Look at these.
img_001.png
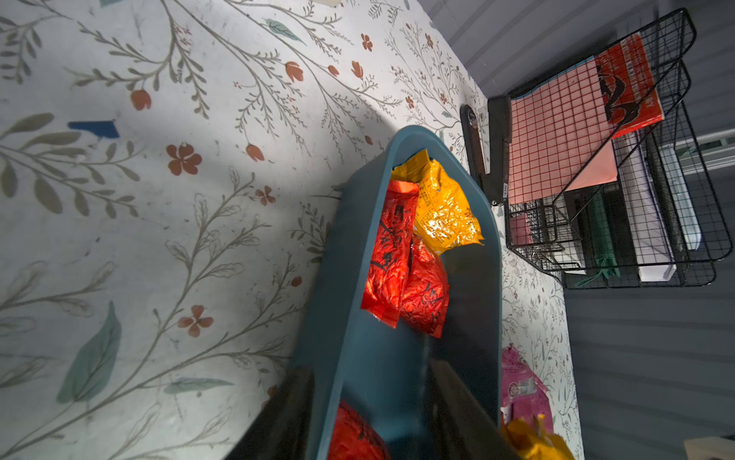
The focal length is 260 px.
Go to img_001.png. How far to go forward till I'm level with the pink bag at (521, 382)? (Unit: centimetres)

10.8 centimeters

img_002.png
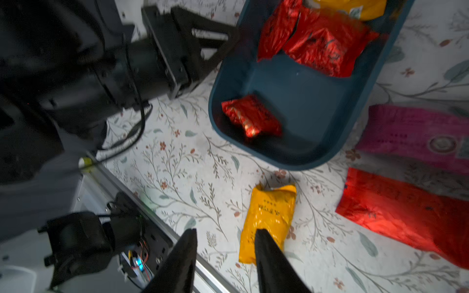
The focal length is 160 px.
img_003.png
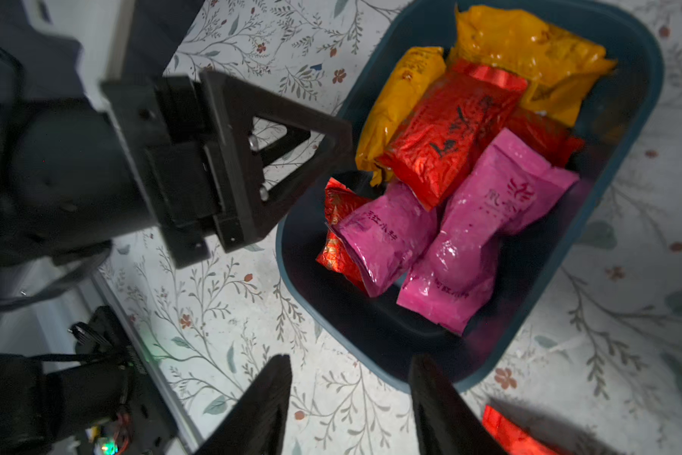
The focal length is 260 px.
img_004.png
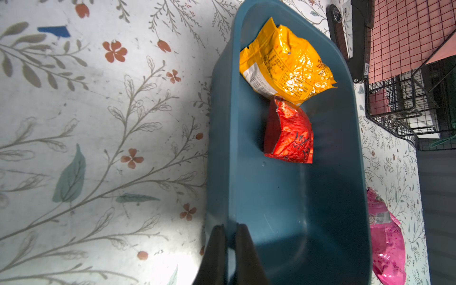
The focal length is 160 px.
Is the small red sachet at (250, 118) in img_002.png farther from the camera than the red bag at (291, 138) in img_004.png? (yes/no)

Yes

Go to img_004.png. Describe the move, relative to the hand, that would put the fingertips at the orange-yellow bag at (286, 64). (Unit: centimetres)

5.7 centimeters right; 8.1 centimeters up; 10.6 centimeters forward

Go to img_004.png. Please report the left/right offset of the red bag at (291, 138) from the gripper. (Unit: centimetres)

6.4 centimeters right

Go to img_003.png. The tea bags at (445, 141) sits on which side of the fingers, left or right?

Right

